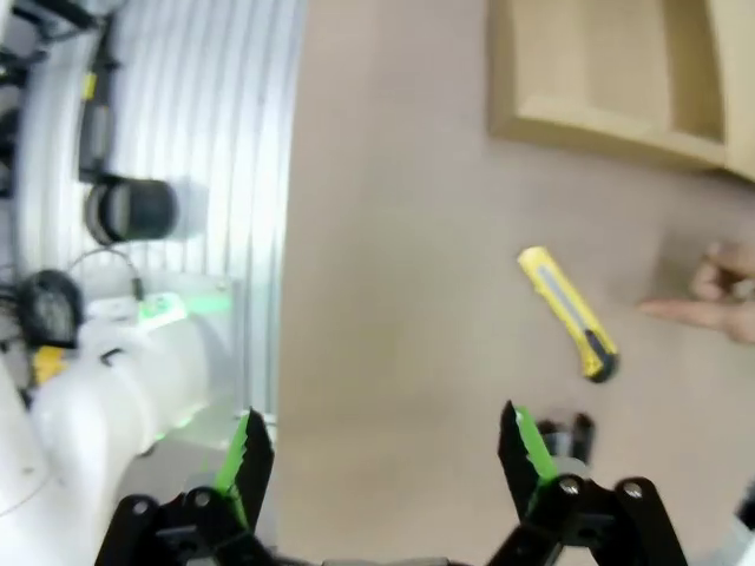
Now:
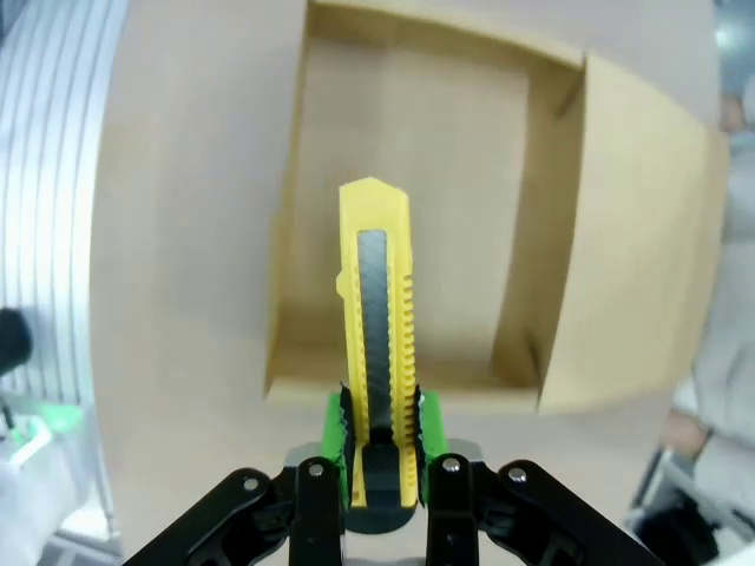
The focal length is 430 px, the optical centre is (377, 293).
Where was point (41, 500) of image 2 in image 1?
[168, 371]
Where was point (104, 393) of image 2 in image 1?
[294, 197]
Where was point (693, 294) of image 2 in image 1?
out of view
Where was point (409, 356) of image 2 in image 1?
moved
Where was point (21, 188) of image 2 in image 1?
[184, 65]
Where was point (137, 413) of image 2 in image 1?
[330, 216]
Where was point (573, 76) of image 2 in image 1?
out of view
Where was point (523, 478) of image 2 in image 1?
on the gripper
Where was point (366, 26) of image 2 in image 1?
out of view
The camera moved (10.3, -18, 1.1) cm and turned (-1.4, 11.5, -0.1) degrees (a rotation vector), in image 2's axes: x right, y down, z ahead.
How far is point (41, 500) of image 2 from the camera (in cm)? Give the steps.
Match in image 1: (168, 371)
Lens distortion: too large to triangulate
Estimated depth ≈ 36.3 cm
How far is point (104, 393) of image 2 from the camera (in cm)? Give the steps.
Match in image 1: (294, 197)
Lens distortion: too large to triangulate
Estimated depth ≈ 32.2 cm
